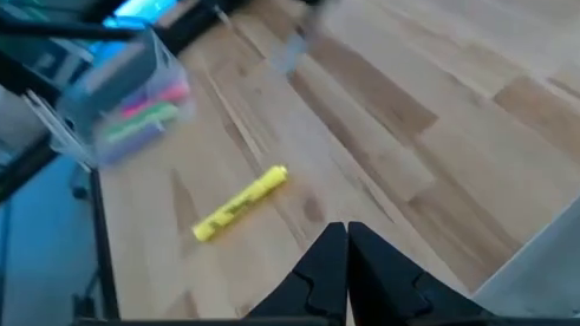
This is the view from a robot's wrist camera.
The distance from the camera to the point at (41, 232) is 234 cm.
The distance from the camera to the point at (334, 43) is 50 cm.
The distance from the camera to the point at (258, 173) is 45 cm.
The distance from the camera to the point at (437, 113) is 37 cm.
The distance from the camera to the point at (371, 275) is 7 cm.
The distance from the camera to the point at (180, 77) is 59 cm.
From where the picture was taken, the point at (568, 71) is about 32 cm away.
